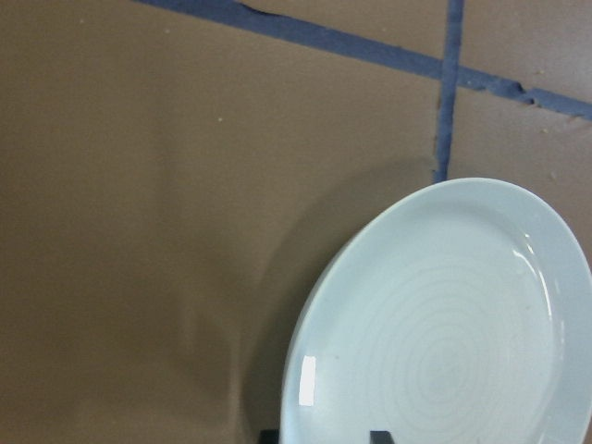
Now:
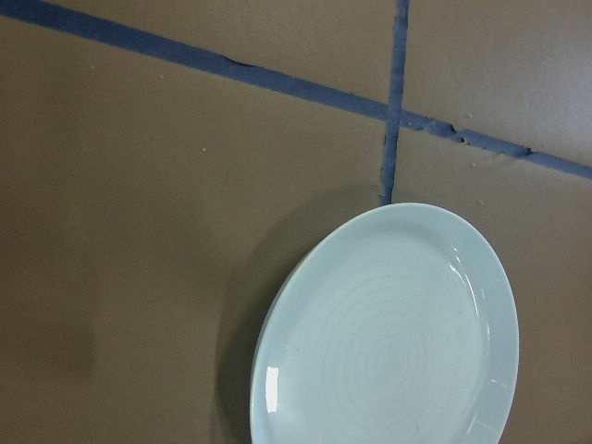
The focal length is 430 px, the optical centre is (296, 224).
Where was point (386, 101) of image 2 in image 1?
[440, 55]
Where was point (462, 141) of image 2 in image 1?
[531, 102]
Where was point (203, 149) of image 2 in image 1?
[220, 119]
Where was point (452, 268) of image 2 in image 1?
[520, 256]
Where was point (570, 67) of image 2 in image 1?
out of view
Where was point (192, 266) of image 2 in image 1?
[210, 260]
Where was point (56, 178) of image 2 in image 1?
[43, 158]
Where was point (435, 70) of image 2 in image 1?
[499, 17]
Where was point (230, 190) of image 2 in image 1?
[253, 167]
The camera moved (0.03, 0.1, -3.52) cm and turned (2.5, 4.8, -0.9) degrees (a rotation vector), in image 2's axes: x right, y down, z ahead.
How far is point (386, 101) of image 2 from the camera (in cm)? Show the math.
Match in image 1: (440, 55)
Lens distortion: small
Without the rotation = (440, 55) rotated by (-2.5, -4.8, 0.9) degrees = (401, 82)
Shift in y = 82 - 101 = -19 px
Pixels from centre = 82 - 224 = -142 px
Depth = (focal length * move down - pixels from centre * move ahead) / shift = (430 * 0.1 - (-142) * (-3.52)) / (-19) = (43 - 499.84) / (-19) = -456.84 / (-19) = 24.0 cm
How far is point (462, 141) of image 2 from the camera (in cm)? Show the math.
Match in image 1: (531, 102)
Lens distortion: small
Without the rotation = (531, 102) rotated by (-2.5, -4.8, 0.9) degrees = (486, 130)
Shift in x = 486 - 462 = 24 px
Pixels from centre = 486 - 296 = 190 px
Depth = (focal length * move right - pixels from centre * move ahead) / shift = (430 * 0.03 - 190 * (-3.52)) / 24 = (12.9 - (-668.8)) / 24 = 681.7 / 24 = 28.4 cm
